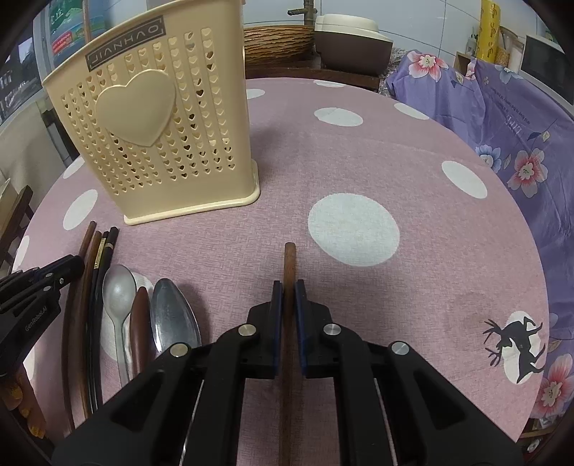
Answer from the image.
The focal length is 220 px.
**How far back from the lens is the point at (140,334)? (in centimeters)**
The point at (140,334) sits about 10.0 centimeters away.

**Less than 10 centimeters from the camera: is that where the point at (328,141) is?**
no

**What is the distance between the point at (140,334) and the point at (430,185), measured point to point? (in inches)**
About 10.7 inches, straight-line.

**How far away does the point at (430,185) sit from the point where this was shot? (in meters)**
0.187 meters from the camera.

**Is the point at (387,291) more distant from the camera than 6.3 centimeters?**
yes

